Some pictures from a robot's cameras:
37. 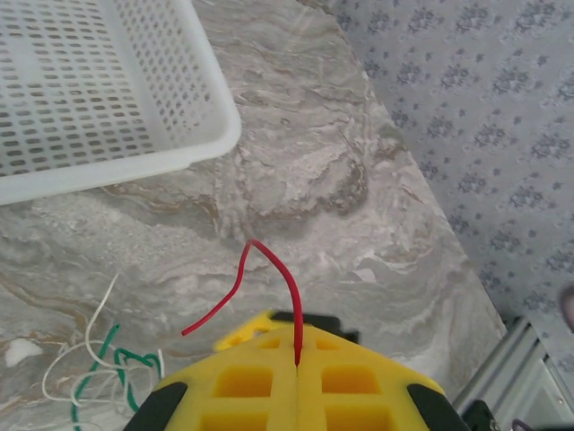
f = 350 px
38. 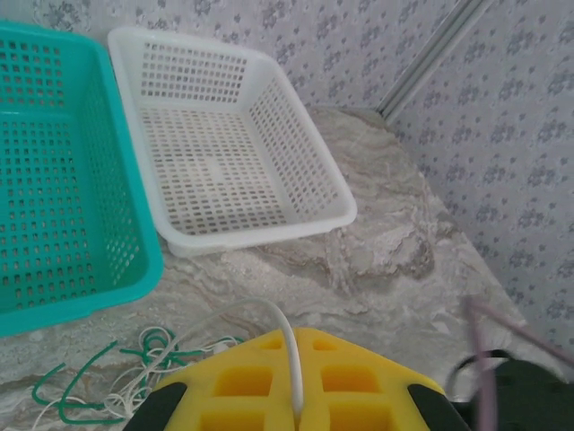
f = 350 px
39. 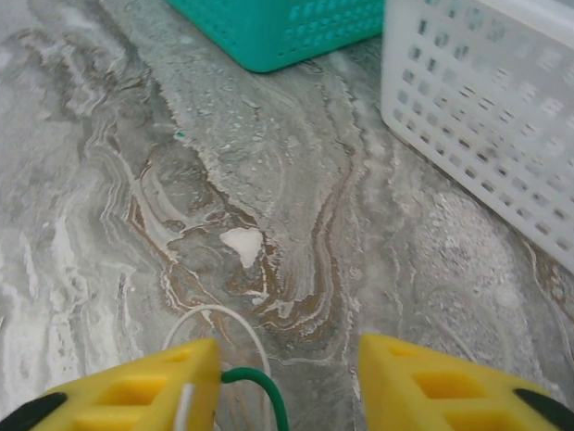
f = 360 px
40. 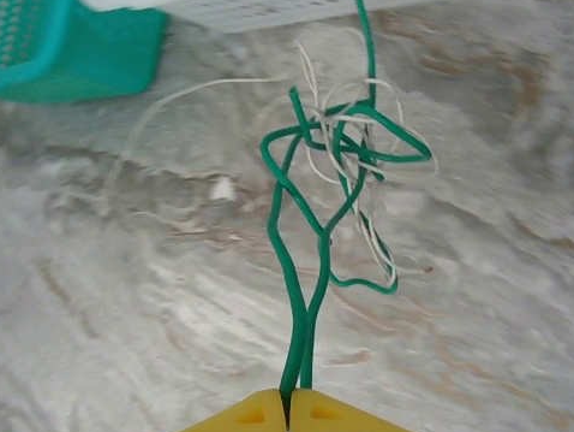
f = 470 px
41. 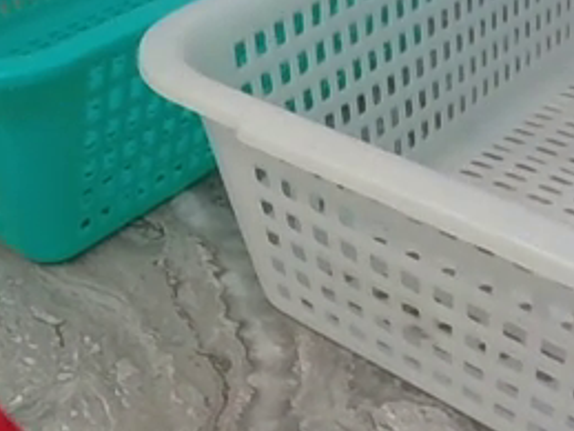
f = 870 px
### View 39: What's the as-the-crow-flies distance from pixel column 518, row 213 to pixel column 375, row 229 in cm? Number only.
7.0

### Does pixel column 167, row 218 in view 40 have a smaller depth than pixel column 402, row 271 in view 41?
No

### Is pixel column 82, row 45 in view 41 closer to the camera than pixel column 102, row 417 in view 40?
Yes

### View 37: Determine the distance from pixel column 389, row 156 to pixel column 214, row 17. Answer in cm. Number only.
33.7

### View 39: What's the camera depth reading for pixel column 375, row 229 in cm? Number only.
18.4

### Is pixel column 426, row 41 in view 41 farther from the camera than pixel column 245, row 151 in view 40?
Yes

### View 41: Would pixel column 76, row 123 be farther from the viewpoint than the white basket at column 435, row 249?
Yes

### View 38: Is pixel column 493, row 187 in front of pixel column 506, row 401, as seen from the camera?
No

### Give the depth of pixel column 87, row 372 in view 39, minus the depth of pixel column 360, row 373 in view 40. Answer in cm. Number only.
-12.6

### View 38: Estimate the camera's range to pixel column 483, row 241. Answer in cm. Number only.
78.6

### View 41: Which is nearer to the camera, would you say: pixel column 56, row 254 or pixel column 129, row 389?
pixel column 129, row 389

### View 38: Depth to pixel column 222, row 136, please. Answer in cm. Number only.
58.1

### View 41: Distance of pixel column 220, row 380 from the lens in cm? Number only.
29.6

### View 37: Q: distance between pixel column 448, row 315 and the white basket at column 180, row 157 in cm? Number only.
44.5

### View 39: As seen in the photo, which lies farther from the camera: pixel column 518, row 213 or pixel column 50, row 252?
pixel column 518, row 213

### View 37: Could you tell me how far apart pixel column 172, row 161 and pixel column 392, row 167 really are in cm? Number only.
40.2

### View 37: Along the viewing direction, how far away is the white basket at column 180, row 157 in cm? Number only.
26.8

